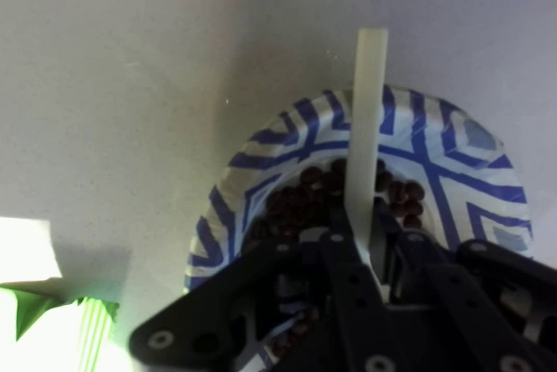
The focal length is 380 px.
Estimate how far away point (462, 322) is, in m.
0.08
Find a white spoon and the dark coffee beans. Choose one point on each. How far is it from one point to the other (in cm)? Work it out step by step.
White spoon: pixel (365, 103), depth ≈ 14.9 cm
Dark coffee beans: pixel (291, 207), depth ≈ 17.2 cm
Offset across the image ≈ 5.1 cm
Depth offset = 17.2 - 14.9 = 2.3 cm
Total distance = √(offset across the image² + depth offset²) = √(5.1² + 2.3²) = 5.6 cm
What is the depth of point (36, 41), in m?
0.14
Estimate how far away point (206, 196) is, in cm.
16.8
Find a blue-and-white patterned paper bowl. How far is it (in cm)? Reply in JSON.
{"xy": [488, 181], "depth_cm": 16.7}
